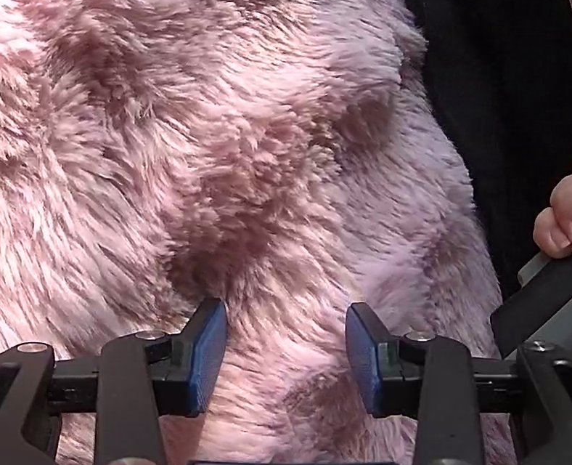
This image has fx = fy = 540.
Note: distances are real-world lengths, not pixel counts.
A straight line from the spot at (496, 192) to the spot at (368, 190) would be 9 centimeters long.
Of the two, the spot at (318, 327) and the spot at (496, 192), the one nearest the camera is the spot at (318, 327).
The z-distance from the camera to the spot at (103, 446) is 7 centimeters.
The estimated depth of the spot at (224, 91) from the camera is 18 centimeters.
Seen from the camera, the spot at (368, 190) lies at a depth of 22 centimeters.
